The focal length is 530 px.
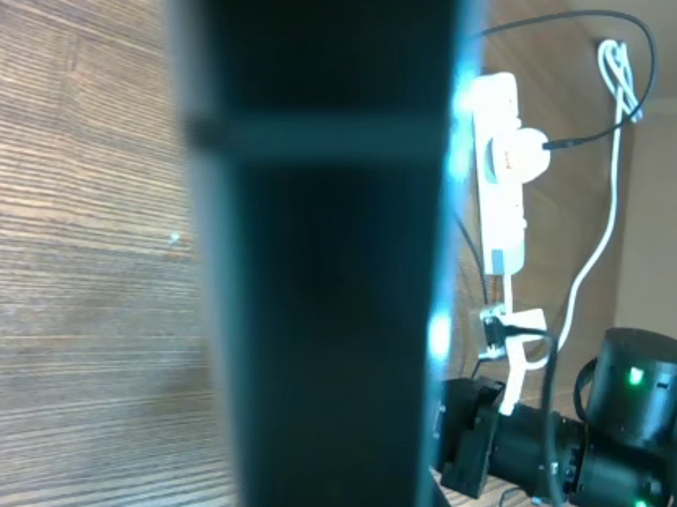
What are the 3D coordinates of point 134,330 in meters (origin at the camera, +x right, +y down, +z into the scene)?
(-0.111, 0.042, 0.290)

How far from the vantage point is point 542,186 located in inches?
25.71

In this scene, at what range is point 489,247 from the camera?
0.550m

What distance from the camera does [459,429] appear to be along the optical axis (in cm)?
36.5

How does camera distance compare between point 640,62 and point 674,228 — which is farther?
point 674,228

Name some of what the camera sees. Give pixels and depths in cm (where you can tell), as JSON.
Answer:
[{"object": "phone", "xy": [319, 255]}, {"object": "socket", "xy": [490, 176], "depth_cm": 52.4}]

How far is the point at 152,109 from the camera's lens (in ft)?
0.954

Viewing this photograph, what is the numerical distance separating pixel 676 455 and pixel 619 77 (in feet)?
2.188

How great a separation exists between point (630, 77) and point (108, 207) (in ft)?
2.738

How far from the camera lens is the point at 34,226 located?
253mm

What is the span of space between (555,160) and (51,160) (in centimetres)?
60.0

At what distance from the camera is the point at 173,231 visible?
303mm

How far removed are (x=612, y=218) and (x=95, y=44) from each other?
0.812 metres

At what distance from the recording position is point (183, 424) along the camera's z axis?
1.032 feet

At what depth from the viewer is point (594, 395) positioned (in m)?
0.342

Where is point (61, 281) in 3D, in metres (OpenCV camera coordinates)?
(-0.137, 0.014, 0.263)

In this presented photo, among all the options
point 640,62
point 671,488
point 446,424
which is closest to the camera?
point 671,488

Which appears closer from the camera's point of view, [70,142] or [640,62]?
[70,142]
